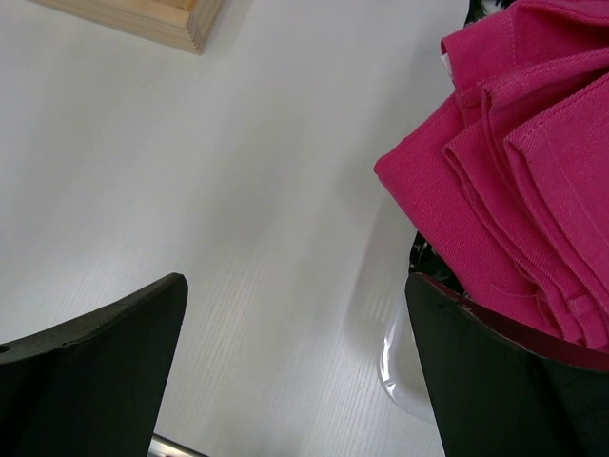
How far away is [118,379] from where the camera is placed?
94mm

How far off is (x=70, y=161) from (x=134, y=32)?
0.164m

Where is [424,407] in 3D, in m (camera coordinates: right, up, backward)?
(0.116, -0.169, -0.357)

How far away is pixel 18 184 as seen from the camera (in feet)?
1.321

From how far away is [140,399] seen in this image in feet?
0.351

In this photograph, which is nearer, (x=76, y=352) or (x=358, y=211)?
(x=76, y=352)

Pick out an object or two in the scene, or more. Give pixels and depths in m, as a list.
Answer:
- magenta cloth (514, 171): 0.191 m

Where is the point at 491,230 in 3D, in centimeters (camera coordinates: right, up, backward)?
(11.5, 0.1, -22.7)

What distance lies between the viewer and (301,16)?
1.402 ft

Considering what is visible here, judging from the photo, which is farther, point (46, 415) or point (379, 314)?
point (379, 314)

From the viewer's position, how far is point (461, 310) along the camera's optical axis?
103 millimetres

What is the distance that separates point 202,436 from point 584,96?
395 mm

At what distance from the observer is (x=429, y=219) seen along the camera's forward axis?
9.72 inches

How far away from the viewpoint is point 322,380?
1.192 feet

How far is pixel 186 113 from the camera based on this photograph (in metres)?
0.411

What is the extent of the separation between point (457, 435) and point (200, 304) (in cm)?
31.3

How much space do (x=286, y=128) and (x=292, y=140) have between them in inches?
0.62

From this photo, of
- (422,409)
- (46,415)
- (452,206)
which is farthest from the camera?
(422,409)
